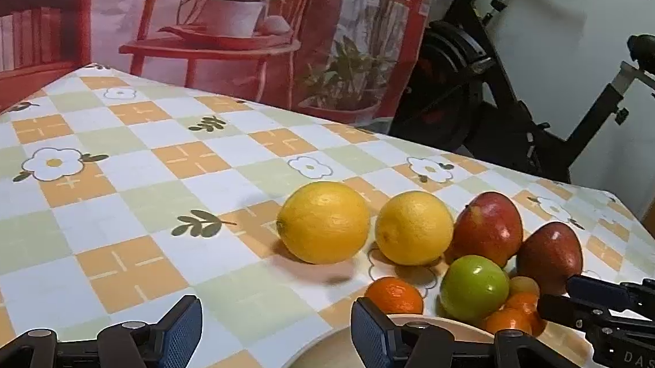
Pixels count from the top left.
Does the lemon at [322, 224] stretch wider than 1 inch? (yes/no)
Yes
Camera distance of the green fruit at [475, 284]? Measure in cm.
Around 25.4 centimeters
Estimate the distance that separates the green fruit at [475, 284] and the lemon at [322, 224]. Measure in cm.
Around 10.9 centimeters
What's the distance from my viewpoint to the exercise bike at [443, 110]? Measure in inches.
Around 53.3 inches
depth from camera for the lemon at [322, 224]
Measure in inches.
Around 10.6 inches
